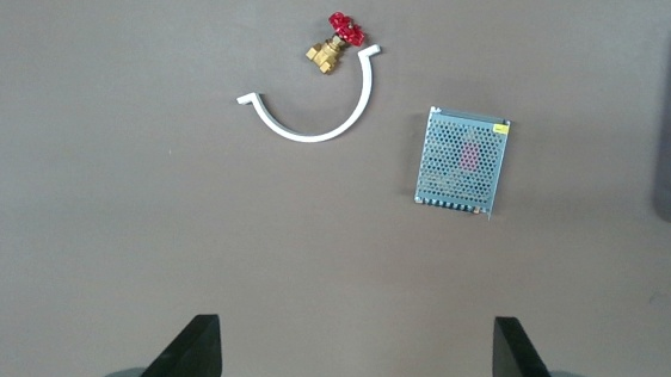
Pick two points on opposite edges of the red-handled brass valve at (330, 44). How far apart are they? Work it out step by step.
Actual size: about 7.1 cm
Edge pixels: (314, 61), (353, 22)
Size in pixels = sqrt((353 - 314)^2 + (61 - 22)^2) = 55 px
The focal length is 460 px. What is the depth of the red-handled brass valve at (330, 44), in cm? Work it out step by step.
Distance = focal length * actual size / size in pixels = 460 * 7.1 / 55 = 59.4 cm
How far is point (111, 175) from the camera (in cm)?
66.6
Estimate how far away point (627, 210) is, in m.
0.614
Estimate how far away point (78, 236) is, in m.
0.688
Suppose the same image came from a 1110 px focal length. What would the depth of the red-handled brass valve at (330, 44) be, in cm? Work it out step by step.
Distance = focal length * actual size / size in pixels = 1110 * 7.1 / 55 = 143.3 cm
